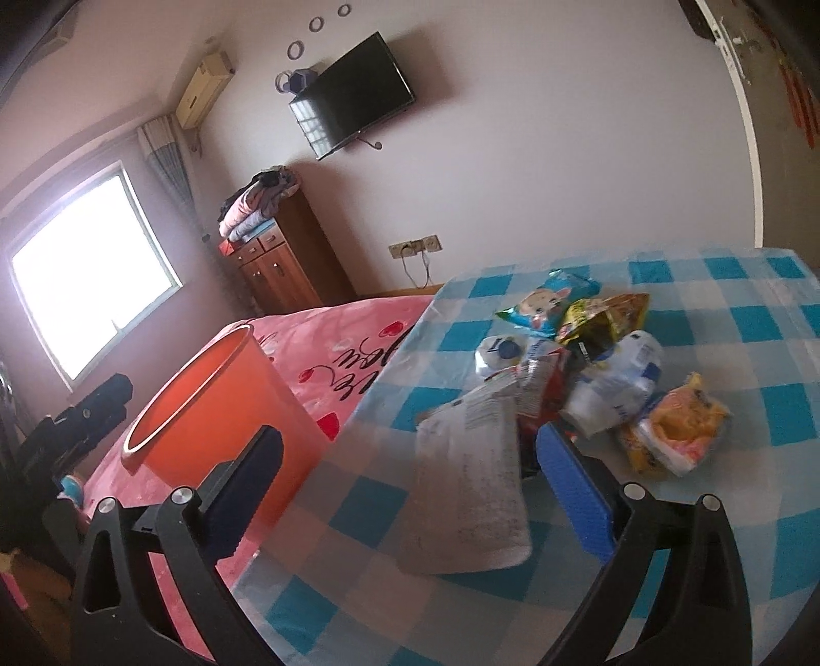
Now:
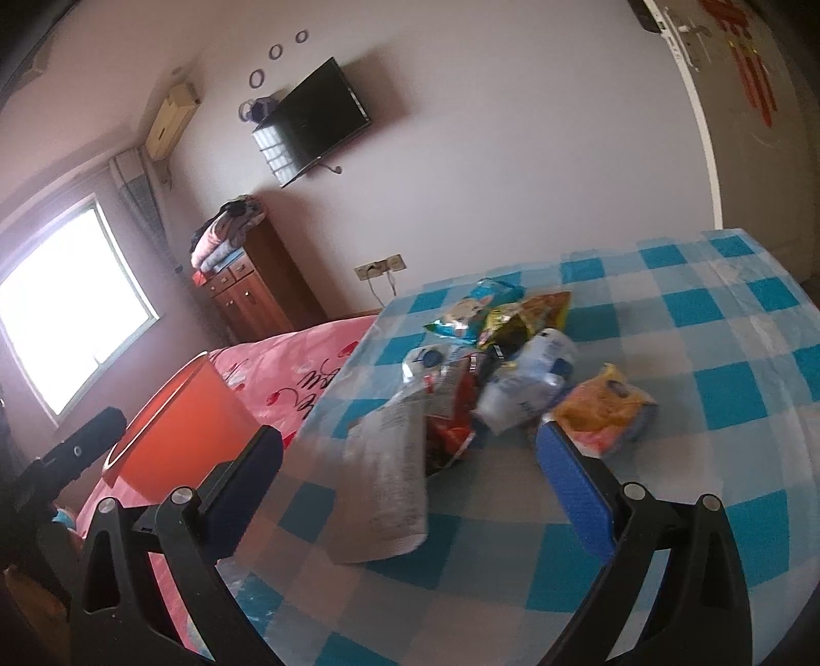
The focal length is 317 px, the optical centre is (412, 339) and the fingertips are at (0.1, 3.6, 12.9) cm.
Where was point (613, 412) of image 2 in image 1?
[702, 422]
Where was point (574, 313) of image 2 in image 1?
[651, 316]
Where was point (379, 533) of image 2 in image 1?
[473, 544]
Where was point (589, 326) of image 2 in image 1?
[664, 331]
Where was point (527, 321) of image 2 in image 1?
[613, 320]
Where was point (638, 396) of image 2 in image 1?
[719, 407]
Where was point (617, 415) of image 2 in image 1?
[705, 425]
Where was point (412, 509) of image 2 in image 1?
[515, 519]
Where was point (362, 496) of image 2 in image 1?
[448, 501]
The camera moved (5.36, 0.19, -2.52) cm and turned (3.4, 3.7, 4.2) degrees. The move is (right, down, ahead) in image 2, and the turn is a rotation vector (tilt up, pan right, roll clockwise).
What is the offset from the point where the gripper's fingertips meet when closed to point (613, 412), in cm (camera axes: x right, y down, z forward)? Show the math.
Match in image 1: (702, 422)
Lens distortion: too large to triangulate
Depth by eye ≈ 16.7 cm
Right of the camera ≈ 12.7 cm
Down from the camera ≈ 4.6 cm
Offset = (right, down, depth) − fingertips = (12.7, 4.6, 16.7) − (0.1, 3.6, 12.9) = (12.6, 1.0, 3.8) cm
Between the fingers? no
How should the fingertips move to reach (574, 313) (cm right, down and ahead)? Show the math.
Match in image 1: (651, 316)
Lens distortion: too large to triangulate
Depth by eye ≈ 29.6 cm
Right of the camera ≈ 16.7 cm
Down from the camera ≈ -2.6 cm
Offset = (right, down, depth) − fingertips = (16.7, -2.6, 29.6) − (0.1, 3.6, 12.9) = (16.6, -6.2, 16.7) cm
Between the fingers? no
